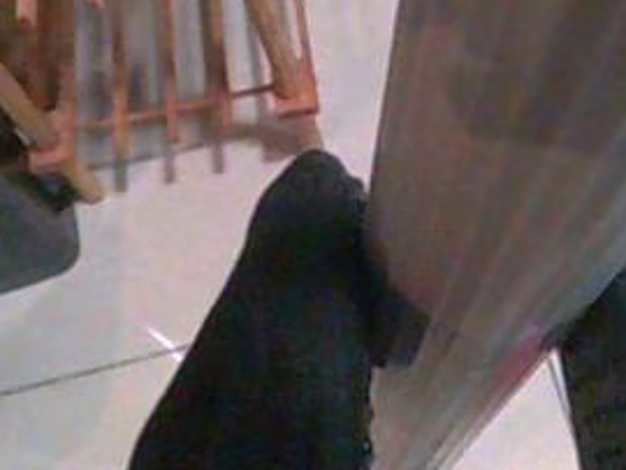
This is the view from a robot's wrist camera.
Q: Need to know if point (137, 116) is further from the camera than point (413, 246).
A: Yes
Q: Can you tell how much farther the camera is from point (314, 126) than from point (430, 309)?
A: Something like 0.748 m.
Q: Is point (233, 443) less than 0.03 m from the camera?
A: No
Q: Please report the distance between the lens and point (497, 33).
A: Depth: 0.064 m.
Q: Tell me how far into the scene point (527, 228) sits, measured from the camera.
A: 0.063 m or so.
